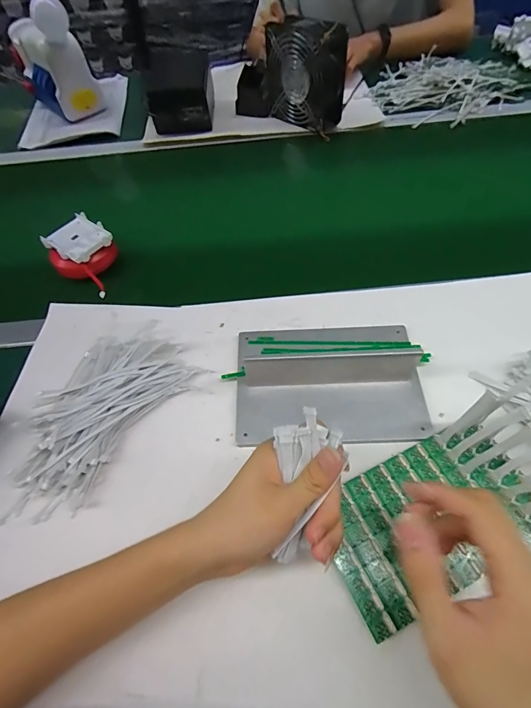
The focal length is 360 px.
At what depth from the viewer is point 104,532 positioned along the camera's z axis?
34.5 centimetres

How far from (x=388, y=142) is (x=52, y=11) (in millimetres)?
666

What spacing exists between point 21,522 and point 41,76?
854 millimetres

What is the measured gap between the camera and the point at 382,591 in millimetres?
292

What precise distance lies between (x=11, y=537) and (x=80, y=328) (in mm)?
230

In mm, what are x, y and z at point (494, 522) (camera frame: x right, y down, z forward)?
(137, 100, 218)

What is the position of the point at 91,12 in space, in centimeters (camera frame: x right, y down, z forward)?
(-80.6, -158.4, 169.4)

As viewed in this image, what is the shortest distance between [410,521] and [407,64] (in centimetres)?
102.0

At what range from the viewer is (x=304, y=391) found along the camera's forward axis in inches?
15.49

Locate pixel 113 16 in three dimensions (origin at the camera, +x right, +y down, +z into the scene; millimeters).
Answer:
(-714, -1584, 1716)

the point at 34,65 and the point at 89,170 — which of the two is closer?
the point at 34,65

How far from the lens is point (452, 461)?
345 mm

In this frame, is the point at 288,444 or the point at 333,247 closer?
the point at 288,444

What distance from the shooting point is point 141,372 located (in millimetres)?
402

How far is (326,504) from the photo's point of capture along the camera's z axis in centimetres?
25.2

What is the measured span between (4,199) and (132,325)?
594 millimetres

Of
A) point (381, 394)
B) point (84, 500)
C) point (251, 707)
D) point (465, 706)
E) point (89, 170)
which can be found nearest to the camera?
point (465, 706)

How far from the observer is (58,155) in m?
0.675

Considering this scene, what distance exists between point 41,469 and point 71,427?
46 mm

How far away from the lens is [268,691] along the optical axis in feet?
0.971

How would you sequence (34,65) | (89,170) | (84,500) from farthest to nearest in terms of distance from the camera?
(89,170) > (34,65) > (84,500)

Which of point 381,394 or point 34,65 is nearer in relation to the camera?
point 381,394

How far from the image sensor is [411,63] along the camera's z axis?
2.750ft
